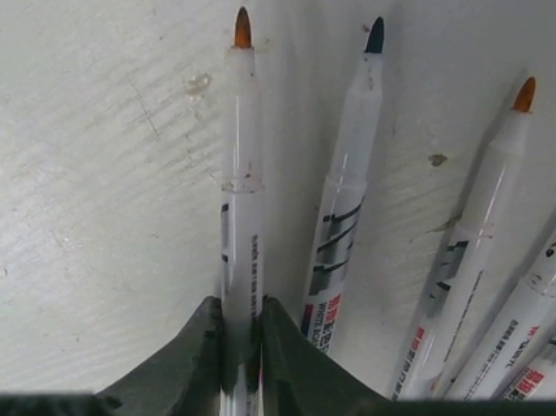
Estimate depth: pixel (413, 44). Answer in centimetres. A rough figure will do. 12 cm
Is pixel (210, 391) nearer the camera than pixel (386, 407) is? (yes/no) no
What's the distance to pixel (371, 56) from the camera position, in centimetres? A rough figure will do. 11 cm
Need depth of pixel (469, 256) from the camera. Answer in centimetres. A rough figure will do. 13 cm
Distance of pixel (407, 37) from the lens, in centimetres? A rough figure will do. 11 cm
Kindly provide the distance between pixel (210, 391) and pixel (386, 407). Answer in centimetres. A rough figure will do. 7 cm
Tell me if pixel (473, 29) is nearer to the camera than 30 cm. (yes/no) yes
